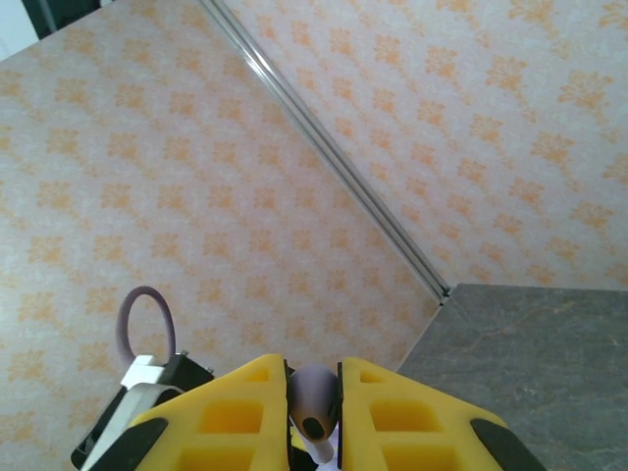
- the spot at pixel <205, 251> distance from viewpoint: 75.7 centimeters
- the spot at pixel <580, 267> compared to the spot at pixel <347, 272>, nearer: the spot at pixel <580, 267>
- depth order the spot at pixel <354, 340> vs the spot at pixel <98, 262> - farther: the spot at pixel <354, 340>
- the spot at pixel <296, 46> observed depth: 74.0 centimeters
- the spot at pixel <517, 352> z distance from camera: 66.1 centimeters
- point-to-point distance the spot at pixel <205, 251>–the spot at pixel <98, 262>: 18.6 centimeters
